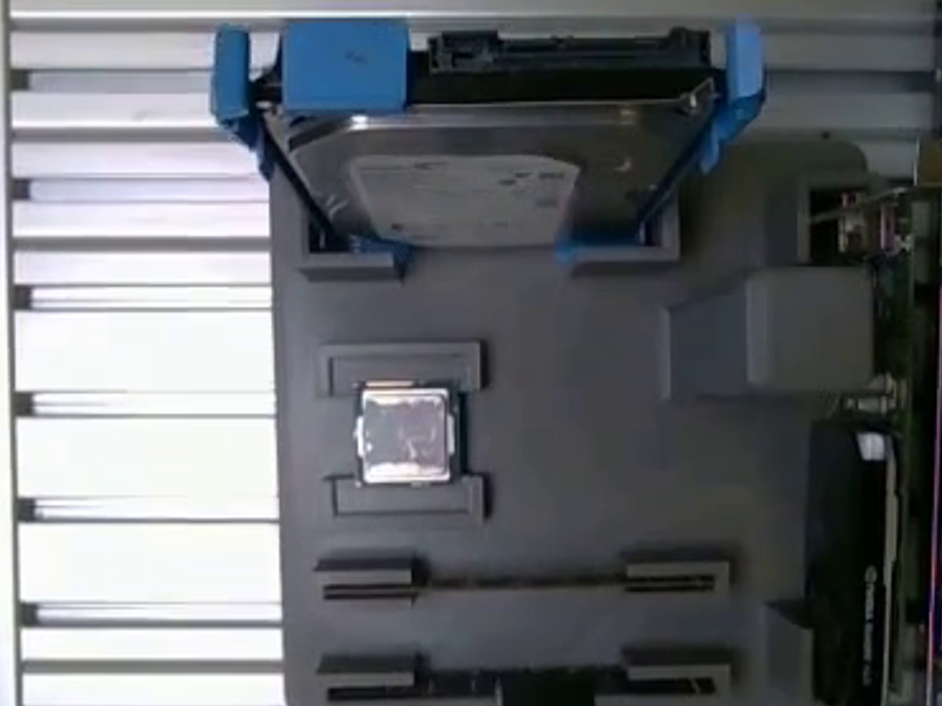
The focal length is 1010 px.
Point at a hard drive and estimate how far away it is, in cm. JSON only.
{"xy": [488, 179], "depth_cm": 26.1}
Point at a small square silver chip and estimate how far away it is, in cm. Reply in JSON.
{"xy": [407, 435], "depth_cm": 35.1}
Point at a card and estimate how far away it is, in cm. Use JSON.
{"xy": [849, 557], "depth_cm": 30.0}
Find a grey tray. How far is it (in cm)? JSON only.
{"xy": [674, 481], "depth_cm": 36.4}
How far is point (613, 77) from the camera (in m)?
0.213
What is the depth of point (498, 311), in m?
0.360
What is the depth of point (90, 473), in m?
0.371
